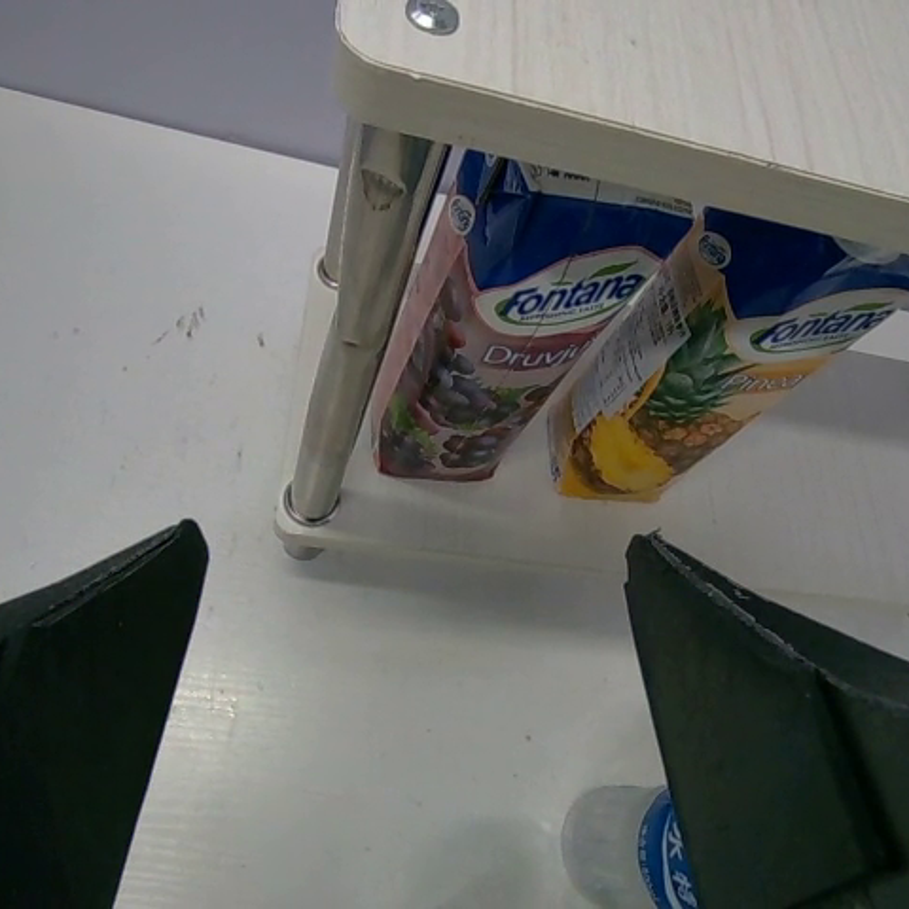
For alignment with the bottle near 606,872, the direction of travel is right.
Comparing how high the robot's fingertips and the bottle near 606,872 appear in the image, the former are higher.
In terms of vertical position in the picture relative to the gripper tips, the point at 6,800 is further down.
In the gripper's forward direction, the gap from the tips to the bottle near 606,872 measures 0.2 inches.
